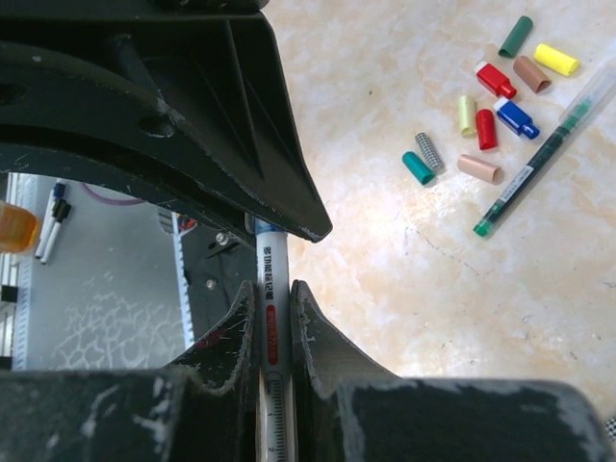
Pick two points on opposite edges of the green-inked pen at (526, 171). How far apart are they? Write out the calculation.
Real span ≈ 14.2 cm
Edges: (474, 231), (615, 69)
Apparent span = sqrt((615 - 474)^2 + (231 - 69)^2) = 215 px
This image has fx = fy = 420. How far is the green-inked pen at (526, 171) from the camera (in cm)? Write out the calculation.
Distance from the camera = focal length * real span / apparent span = 420 * 14.2 / 215 = 27.7 cm
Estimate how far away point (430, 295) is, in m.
0.317
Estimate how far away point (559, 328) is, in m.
0.265
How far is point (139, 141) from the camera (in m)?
0.102
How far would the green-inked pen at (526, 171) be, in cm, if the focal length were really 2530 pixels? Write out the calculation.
Distance from the camera = focal length * real span / apparent span = 2530 * 14.2 / 215 = 167.1 cm
